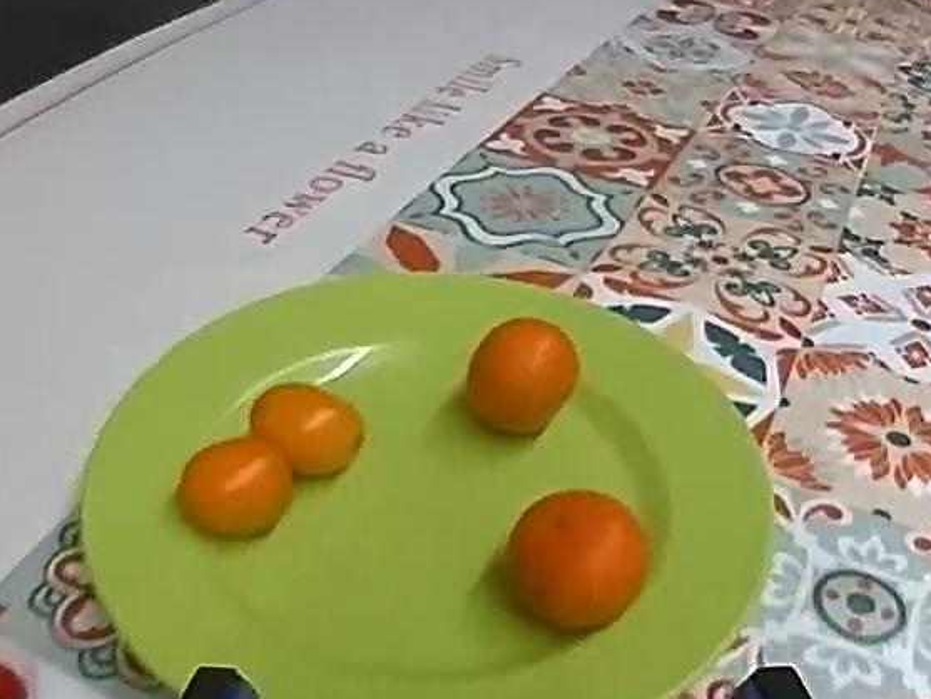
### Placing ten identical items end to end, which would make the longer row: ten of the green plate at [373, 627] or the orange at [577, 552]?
the green plate

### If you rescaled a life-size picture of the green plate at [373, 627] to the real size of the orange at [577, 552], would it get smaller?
yes

